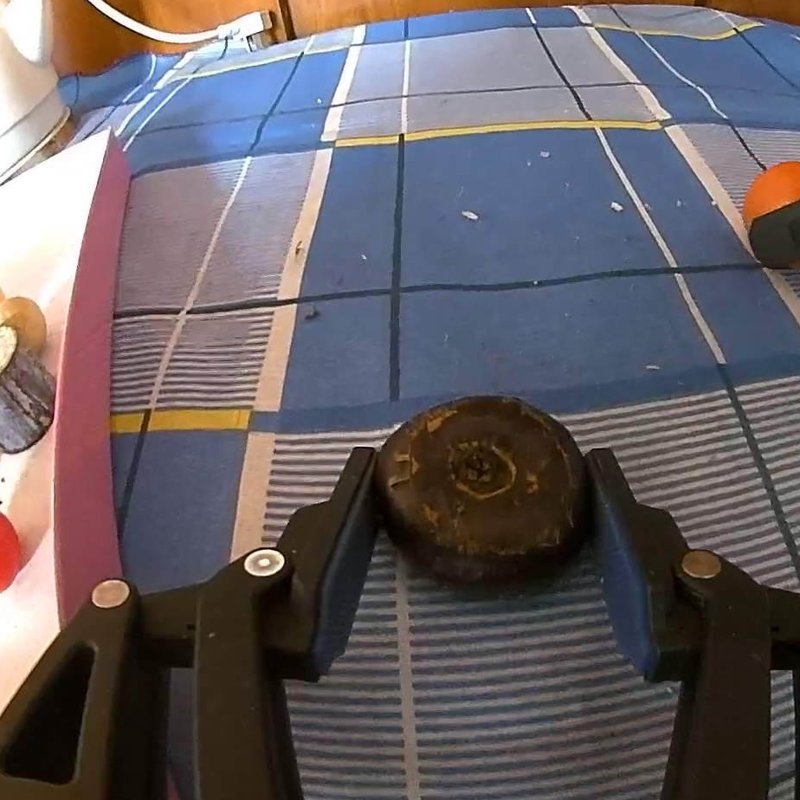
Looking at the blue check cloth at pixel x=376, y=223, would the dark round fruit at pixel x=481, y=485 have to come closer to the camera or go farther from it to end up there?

Farther

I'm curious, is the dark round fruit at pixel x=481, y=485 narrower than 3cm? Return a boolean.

False

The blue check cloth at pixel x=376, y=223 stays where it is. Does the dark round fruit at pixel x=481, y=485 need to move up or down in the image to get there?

Up

